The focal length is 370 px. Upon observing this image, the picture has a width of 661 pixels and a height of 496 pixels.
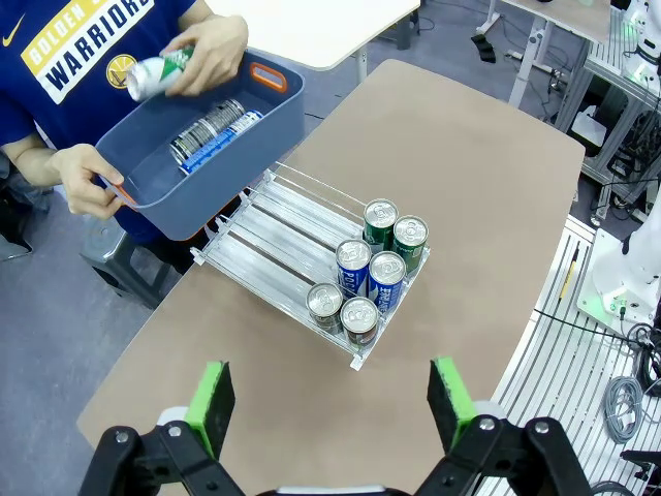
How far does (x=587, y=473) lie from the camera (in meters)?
0.556

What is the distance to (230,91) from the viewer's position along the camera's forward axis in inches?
22.08

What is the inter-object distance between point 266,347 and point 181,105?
42.2 centimetres

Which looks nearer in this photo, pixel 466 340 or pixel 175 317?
pixel 466 340

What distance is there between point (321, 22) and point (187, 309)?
0.998 m

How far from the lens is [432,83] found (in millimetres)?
888

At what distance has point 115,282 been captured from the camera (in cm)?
153.7

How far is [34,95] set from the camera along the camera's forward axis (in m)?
0.411

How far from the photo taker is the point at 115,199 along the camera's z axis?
0.442 m

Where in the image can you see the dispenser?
(274, 223)

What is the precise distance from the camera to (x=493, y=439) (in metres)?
0.091

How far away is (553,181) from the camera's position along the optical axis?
2.374 feet

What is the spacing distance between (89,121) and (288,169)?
1.393 ft

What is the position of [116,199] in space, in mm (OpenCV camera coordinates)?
(-291, -69, 443)

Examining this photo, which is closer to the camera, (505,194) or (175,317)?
(175,317)

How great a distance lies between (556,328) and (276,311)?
606 mm

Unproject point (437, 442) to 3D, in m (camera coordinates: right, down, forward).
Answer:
(0.169, 0.307, 0.525)

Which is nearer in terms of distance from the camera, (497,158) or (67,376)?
(497,158)
